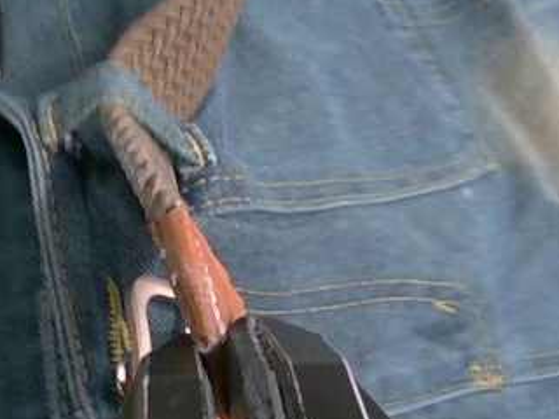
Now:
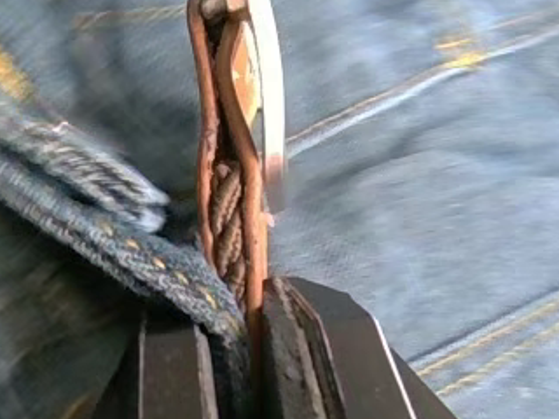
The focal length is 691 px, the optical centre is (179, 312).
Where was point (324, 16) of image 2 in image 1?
[379, 330]
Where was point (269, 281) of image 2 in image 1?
on the gripper
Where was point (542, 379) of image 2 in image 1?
out of view
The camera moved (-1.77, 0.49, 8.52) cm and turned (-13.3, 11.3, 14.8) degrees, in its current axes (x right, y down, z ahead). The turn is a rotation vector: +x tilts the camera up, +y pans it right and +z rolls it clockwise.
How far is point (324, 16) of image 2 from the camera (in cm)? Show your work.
Same point in image 1: (379, 330)
Lens distortion: small
Without the rotation = (379, 330) rotated by (13.3, -11.3, -14.8) degrees = (219, 137)
Shift in y = 137 − 16 = 121 px
Pixels from centre = 137 − 312 = -175 px
Depth = (focal length × move down − pixels from centre × move ahead) ÷ shift = (691 × 0.49 − (-175) × 8.52) ÷ 121 = (338.59 − (-1491)) ÷ 121 = 1829.59 ÷ 121 = 15.1 cm
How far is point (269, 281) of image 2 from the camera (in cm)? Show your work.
Same point in image 1: it moves with the camera, so can't triangulate
Estimated depth ≈ 8.9 cm
